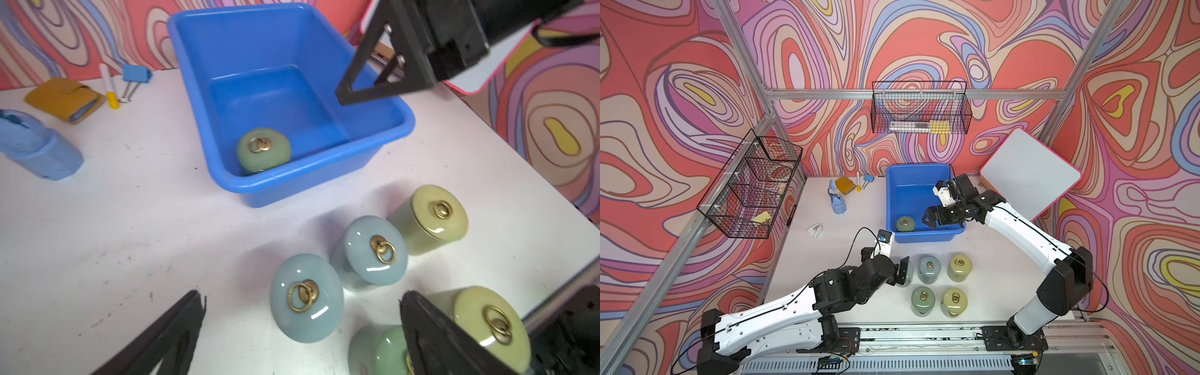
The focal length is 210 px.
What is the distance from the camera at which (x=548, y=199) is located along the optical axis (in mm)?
439

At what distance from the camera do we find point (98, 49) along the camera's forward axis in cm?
45.1

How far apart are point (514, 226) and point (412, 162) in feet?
0.691

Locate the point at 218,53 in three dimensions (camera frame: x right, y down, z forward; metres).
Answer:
(-0.180, -0.269, 0.460)

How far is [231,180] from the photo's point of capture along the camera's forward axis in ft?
0.759

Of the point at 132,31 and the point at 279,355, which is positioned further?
the point at 132,31

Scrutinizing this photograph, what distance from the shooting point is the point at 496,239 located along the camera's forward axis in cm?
37.8

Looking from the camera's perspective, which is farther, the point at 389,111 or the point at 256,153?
the point at 389,111

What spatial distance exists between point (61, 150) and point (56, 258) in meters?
0.152

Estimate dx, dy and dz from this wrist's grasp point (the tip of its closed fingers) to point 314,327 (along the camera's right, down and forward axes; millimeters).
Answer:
(12, 77, 105)

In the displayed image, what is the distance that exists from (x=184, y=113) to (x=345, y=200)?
368 mm

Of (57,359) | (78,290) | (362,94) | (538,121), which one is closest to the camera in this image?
(362,94)

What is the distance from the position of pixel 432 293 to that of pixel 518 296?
164 mm

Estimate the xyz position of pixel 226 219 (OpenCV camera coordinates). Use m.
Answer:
(-0.120, 0.054, 0.338)

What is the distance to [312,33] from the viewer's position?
1.588 feet

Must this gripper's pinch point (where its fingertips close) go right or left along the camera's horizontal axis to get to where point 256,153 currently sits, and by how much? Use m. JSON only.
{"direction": "left", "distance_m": 0.063}

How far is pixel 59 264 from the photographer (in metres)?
0.281

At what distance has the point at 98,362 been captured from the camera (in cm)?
24.0

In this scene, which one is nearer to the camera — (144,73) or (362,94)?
(362,94)

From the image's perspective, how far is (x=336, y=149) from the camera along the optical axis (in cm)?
27.1

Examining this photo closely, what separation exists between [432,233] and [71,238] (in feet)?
1.640

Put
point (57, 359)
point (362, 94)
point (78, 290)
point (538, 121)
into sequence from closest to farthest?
point (362, 94), point (57, 359), point (78, 290), point (538, 121)

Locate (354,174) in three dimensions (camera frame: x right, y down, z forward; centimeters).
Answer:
(10.5, -1.8, 41.2)

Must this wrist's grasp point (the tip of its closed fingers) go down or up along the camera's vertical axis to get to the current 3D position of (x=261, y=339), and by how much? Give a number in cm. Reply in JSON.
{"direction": "down", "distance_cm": 13.4}

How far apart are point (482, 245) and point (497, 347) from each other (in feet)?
0.678

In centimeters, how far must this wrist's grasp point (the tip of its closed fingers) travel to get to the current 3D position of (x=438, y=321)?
5.3

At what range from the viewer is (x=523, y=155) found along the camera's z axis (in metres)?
0.546
